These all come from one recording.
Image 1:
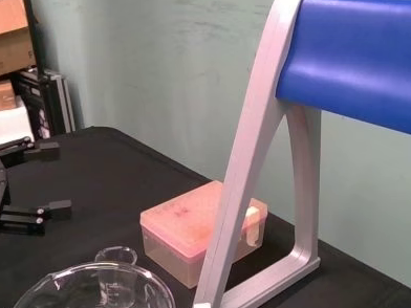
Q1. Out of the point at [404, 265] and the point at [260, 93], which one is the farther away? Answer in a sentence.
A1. Given the point at [404, 265] and the point at [260, 93], the farther one from the lens is the point at [404, 265].

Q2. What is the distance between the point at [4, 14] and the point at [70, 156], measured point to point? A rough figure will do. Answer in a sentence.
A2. In the real scene, the point at [4, 14] and the point at [70, 156] are separated by 1.16 meters, point to point.

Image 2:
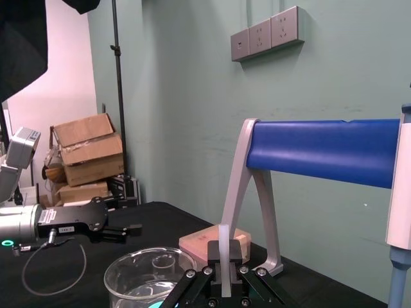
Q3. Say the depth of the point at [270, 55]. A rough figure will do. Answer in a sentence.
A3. The z-distance from the camera to the point at [270, 55] is 0.79 meters.

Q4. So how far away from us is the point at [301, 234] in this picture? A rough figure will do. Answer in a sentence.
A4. From the viewpoint of this photo, the point at [301, 234] is 0.78 meters away.

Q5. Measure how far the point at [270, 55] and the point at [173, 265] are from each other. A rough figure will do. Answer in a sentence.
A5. The Euclidean distance from the point at [270, 55] to the point at [173, 265] measures 0.71 meters.

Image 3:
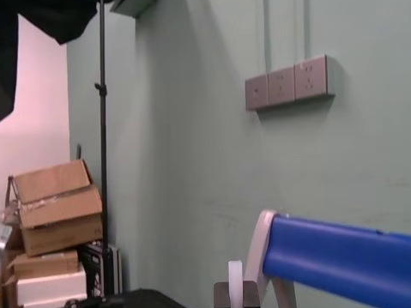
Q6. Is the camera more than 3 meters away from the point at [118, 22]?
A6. No.

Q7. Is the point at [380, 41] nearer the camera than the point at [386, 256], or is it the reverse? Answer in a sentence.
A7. For the point at [380, 41] versus the point at [386, 256], closer to the camera is the point at [386, 256].

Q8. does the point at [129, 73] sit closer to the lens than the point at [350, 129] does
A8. No.

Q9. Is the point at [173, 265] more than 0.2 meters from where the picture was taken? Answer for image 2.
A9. Yes.

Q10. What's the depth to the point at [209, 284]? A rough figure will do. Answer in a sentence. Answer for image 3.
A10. The photo places the point at [209, 284] at a depth of 1.16 meters.

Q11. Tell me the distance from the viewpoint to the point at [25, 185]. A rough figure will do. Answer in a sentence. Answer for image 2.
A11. The depth of the point at [25, 185] is 2.28 meters.

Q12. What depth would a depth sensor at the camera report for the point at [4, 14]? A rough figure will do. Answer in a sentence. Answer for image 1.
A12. From the lens, the point at [4, 14] is about 1.57 meters away.

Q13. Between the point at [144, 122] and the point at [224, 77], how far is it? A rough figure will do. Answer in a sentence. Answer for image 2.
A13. The vector from the point at [224, 77] to the point at [144, 122] has a length of 0.82 meters.

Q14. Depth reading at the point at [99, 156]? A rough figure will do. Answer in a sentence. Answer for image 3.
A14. In camera coordinates, the point at [99, 156] has a depth of 2.10 meters.

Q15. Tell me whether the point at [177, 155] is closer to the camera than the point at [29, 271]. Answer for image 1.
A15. No.

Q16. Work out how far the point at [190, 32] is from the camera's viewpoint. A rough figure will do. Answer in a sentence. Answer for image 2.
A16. As far as I can tell, the point at [190, 32] is 1.12 meters from the camera.

